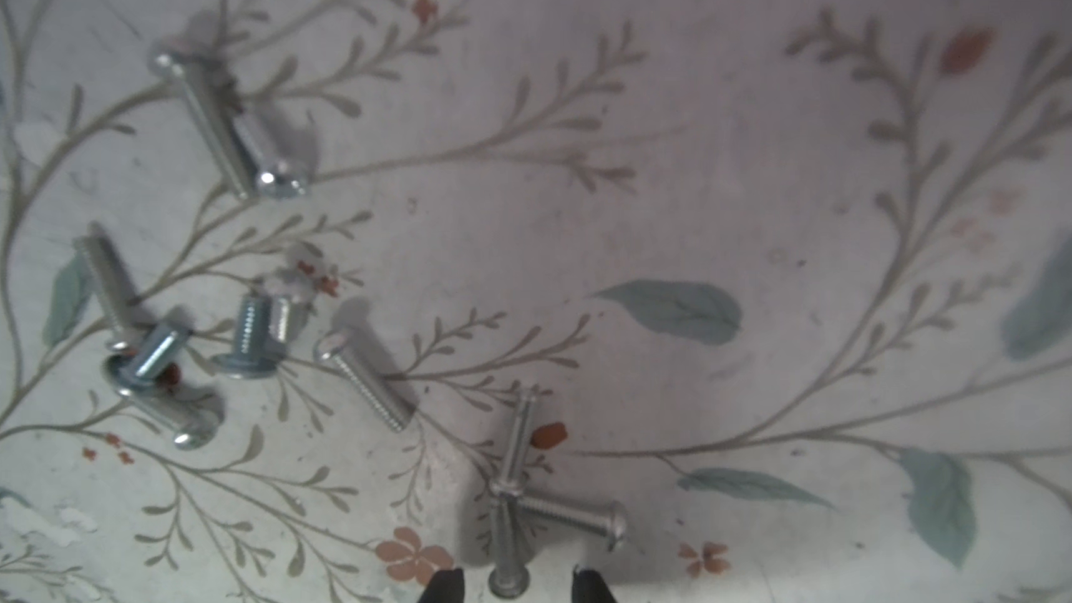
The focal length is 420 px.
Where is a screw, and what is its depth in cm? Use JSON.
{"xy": [335, 351], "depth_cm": 8.2}
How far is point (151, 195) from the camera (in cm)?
8.4
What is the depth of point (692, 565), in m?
0.097
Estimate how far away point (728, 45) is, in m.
0.065
